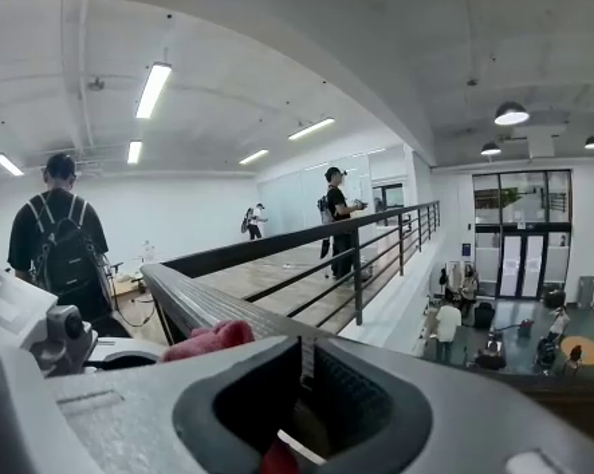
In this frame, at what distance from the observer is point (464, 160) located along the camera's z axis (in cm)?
489.9

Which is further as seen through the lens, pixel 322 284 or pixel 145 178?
pixel 145 178

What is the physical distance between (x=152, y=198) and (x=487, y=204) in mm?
10095

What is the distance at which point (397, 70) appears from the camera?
7.341 ft

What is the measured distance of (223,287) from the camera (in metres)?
3.376

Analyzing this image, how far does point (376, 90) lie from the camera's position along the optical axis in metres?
1.569

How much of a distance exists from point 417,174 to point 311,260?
9.900 feet

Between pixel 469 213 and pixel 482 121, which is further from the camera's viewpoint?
pixel 469 213

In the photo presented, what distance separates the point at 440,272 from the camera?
236.46 inches

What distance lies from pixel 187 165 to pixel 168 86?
9.471 ft

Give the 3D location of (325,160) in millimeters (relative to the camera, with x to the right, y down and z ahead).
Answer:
(749, -2098, 5251)

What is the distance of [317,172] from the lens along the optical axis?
212.36 inches

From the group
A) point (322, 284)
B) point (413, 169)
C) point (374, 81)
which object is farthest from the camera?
point (413, 169)

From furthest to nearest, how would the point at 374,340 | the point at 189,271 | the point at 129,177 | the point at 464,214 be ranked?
the point at 464,214, the point at 129,177, the point at 374,340, the point at 189,271

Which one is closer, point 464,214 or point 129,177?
point 129,177

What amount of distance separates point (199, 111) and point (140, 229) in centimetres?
342.8

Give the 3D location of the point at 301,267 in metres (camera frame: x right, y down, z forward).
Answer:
(0.079, 0.602, 3.987)

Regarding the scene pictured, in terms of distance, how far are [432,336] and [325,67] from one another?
19.377ft

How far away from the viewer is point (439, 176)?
5.573m

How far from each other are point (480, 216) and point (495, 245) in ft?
3.668

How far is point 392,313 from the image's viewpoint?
1571 millimetres

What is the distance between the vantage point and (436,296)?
617.5 centimetres

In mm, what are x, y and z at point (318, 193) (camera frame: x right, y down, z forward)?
(583, -1199, 5440)
